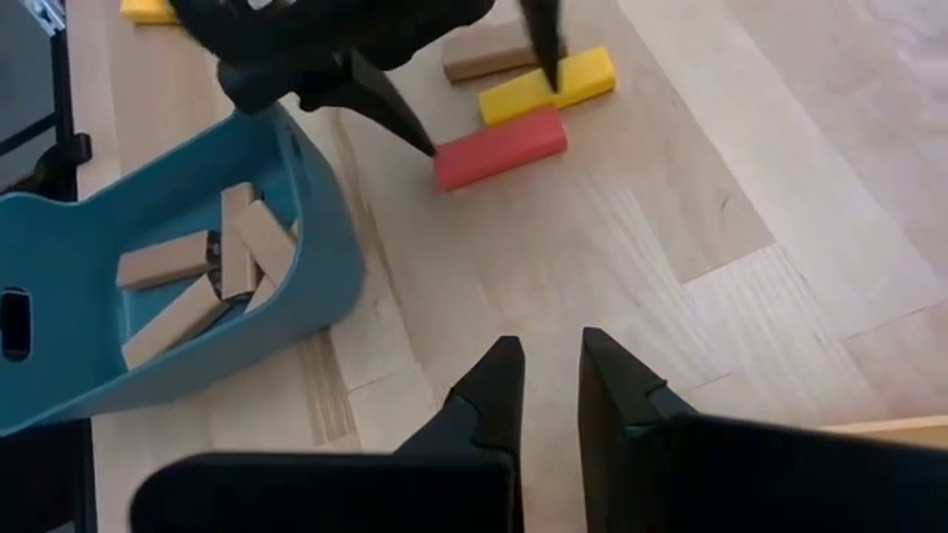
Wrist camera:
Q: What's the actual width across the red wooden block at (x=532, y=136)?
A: I'd say 26 millimeters.
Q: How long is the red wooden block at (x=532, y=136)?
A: It's about 75 millimeters long.
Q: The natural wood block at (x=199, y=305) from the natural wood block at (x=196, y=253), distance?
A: Close to 34 millimeters.
